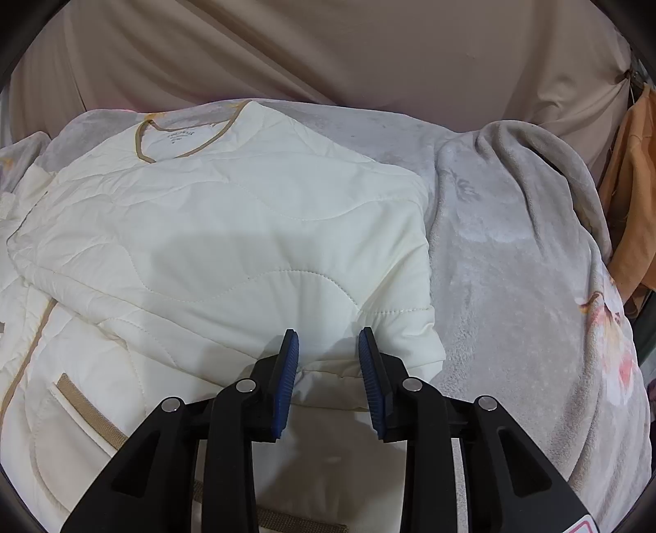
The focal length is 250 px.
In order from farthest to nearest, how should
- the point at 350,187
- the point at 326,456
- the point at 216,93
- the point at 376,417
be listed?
the point at 216,93 → the point at 350,187 → the point at 326,456 → the point at 376,417

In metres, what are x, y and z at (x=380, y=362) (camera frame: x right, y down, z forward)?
(0.019, 0.032, 0.090)

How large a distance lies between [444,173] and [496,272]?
13.9cm

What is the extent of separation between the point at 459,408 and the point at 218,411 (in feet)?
0.251

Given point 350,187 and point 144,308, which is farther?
point 350,187

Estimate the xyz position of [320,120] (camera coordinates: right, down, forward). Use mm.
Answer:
(-14, -221, 311)

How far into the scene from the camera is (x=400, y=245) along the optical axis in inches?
5.59

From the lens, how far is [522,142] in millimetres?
282

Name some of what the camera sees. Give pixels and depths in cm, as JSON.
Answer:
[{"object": "cream quilted jacket", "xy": [230, 230], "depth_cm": 13.6}, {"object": "grey blanket", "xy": [513, 254], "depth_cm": 21.2}]

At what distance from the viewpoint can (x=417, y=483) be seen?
0.131ft

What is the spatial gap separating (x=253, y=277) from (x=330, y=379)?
0.215 feet

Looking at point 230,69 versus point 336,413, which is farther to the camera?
point 230,69

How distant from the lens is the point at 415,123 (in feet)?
1.161

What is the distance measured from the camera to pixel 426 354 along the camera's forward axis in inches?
4.36

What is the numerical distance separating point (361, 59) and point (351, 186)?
0.347 meters

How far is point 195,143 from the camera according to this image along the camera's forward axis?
239mm

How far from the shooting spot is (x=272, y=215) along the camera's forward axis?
0.144 metres

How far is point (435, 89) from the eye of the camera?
34.7cm
